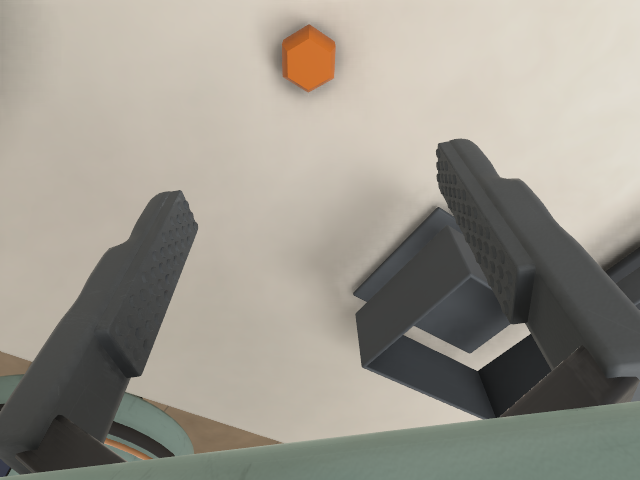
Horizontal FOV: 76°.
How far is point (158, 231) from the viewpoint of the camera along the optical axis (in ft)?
0.372

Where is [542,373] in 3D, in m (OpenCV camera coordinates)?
(0.184, 0.111, 0.342)

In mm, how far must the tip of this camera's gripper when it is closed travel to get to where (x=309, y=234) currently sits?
202

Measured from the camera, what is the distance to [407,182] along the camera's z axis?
12.18 inches

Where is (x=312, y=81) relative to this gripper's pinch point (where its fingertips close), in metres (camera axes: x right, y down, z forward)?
(-0.001, -0.077, 0.110)

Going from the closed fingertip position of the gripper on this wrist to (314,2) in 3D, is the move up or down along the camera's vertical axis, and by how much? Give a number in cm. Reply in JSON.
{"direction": "up", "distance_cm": 12.0}

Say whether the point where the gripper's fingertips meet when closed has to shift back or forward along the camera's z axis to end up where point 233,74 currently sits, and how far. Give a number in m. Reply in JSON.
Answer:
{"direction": "forward", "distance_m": 0.128}

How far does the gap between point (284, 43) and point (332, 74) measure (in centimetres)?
3.3

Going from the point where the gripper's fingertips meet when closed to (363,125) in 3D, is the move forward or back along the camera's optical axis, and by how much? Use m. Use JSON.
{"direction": "forward", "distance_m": 0.149}

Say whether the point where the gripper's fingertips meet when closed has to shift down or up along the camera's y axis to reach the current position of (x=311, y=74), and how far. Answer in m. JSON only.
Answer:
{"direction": "up", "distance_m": 0.080}

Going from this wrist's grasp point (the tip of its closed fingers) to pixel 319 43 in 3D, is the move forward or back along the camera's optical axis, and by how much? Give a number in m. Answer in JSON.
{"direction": "forward", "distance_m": 0.099}

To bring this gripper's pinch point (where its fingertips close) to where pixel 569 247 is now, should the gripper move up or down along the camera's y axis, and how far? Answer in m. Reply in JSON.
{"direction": "down", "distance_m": 0.018}

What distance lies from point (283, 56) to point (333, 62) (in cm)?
2.9

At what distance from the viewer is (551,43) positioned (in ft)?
0.835

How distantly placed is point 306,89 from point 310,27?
0.034 meters

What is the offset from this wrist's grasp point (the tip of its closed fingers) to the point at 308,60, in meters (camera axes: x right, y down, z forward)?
(-0.004, -0.086, 0.103)

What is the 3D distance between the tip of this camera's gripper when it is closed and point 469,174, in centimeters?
5.0

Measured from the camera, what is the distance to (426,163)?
0.301 m

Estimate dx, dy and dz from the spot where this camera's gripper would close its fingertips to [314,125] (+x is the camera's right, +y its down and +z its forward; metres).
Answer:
(-0.001, -0.061, 0.148)

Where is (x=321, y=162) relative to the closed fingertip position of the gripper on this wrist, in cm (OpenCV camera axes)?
(0.4, -3.9, 16.5)
